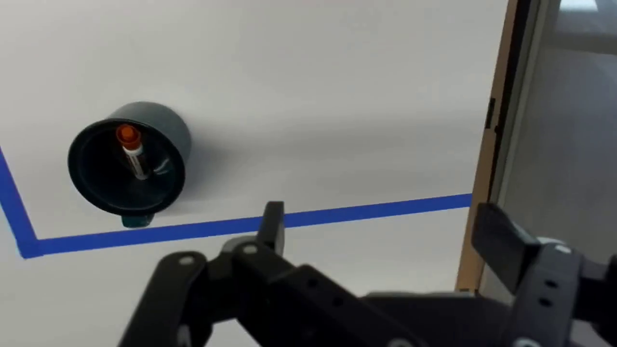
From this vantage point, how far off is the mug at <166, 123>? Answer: About 36.6 cm.
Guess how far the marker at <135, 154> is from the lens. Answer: The marker at <135, 154> sits about 34.5 cm away.
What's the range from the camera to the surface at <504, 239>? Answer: I'd say 13.4 cm.
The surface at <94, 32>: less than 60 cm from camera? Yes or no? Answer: Yes
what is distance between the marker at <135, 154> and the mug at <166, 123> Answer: Looks like 4.5 cm.
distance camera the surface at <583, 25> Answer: It's roughly 116.1 cm from the lens.
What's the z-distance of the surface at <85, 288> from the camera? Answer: Close to 49.9 cm.
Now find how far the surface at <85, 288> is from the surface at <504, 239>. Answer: Just about 55.1 cm.
